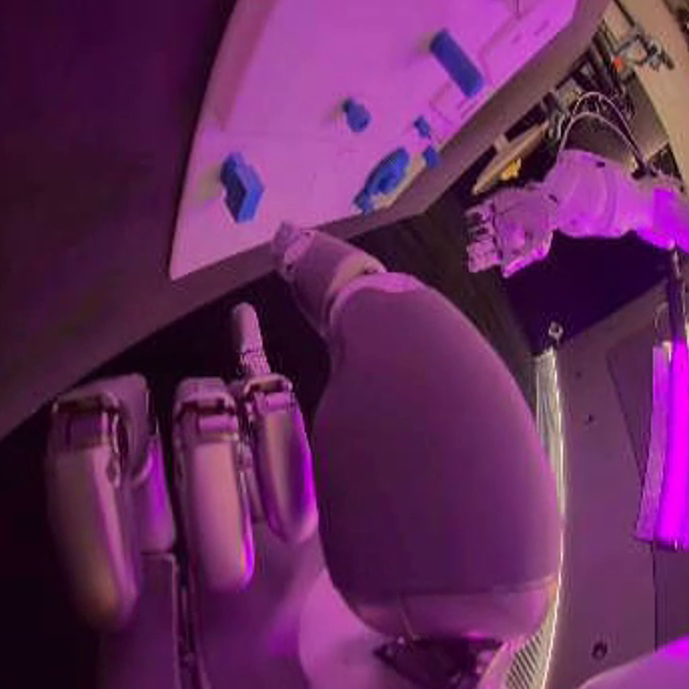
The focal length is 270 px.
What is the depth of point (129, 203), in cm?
11.0
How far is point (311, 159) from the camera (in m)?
0.186
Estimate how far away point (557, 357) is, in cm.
198.6
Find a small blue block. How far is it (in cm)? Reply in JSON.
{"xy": [243, 191], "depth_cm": 12.8}
